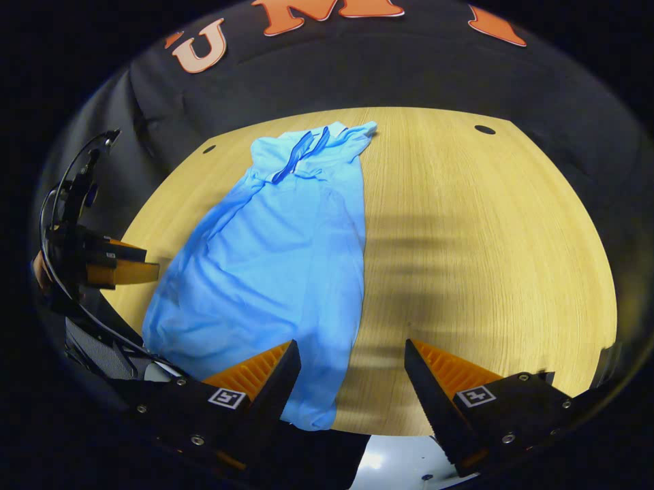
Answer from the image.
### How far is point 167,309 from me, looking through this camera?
Maybe 9.0in.

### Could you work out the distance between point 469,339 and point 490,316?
About 1.4in.

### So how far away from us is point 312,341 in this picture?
I'd estimate 7.1in.

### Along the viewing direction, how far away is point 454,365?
3.6in, roughly.

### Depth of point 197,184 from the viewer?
About 17.7in.

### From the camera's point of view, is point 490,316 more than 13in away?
No

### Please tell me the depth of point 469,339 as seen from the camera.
It's roughly 5.9in from the lens.

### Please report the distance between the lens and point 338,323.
Roughly 7.3in from the viewpoint.

